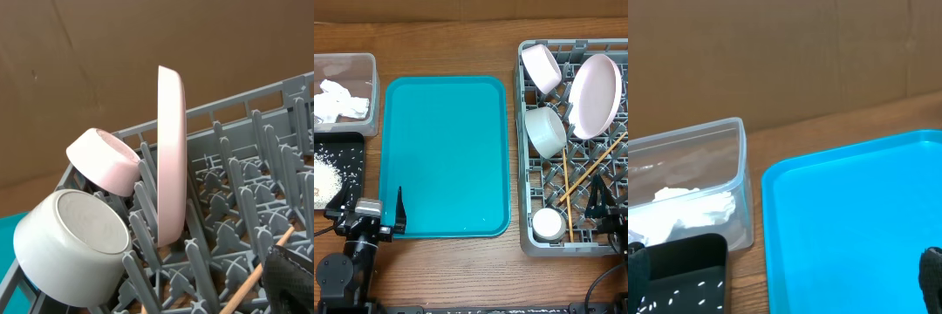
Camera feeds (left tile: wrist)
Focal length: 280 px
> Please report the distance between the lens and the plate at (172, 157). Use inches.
8.4
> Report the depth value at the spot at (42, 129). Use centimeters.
62.3
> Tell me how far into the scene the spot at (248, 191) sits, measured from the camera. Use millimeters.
252
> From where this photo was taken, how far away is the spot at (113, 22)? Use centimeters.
51.8
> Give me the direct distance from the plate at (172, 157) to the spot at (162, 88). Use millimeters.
60
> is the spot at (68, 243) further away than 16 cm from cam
yep
